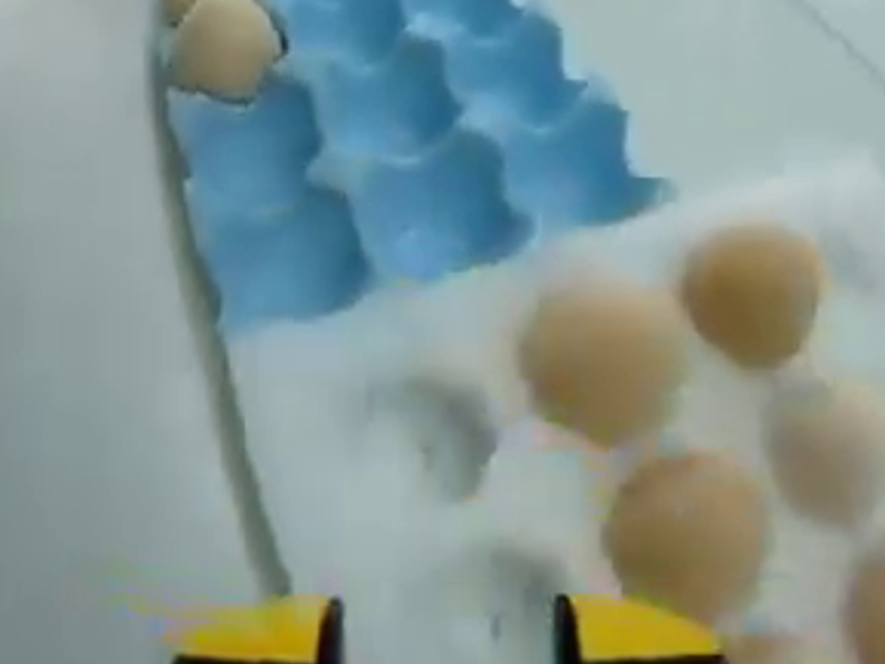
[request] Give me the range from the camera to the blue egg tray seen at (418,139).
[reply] approximately 20.8cm
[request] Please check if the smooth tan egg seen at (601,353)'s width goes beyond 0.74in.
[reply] yes
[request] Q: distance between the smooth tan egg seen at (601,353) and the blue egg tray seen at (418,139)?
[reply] approximately 9.8cm
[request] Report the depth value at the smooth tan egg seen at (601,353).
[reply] approximately 15.3cm
